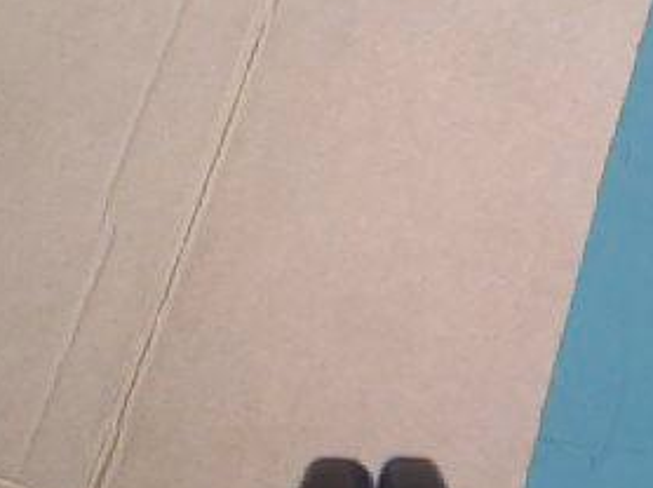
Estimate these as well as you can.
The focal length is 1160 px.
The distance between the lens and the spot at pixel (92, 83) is 29.4 centimetres.
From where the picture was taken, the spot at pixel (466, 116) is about 30.5 centimetres away.
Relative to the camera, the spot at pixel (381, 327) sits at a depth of 28.8 centimetres.
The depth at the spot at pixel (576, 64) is 31.3 centimetres.
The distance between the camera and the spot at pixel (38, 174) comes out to 28.6 centimetres.
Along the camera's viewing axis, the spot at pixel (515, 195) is 30.2 centimetres out.
